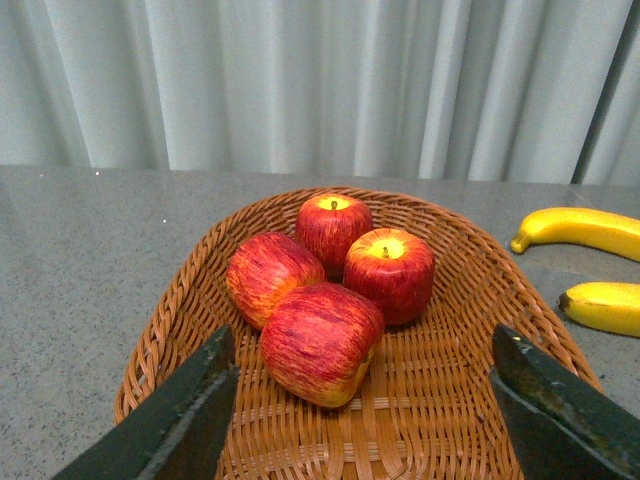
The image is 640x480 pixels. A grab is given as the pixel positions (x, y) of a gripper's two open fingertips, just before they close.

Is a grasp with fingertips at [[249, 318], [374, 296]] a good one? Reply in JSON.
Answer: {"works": false, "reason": "slips"}

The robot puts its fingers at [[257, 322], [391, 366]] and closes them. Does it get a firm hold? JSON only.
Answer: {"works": true}

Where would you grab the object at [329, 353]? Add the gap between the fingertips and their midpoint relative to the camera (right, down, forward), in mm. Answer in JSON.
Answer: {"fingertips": [[248, 341], [397, 344]], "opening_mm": 90, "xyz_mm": [2, 58, 240]}

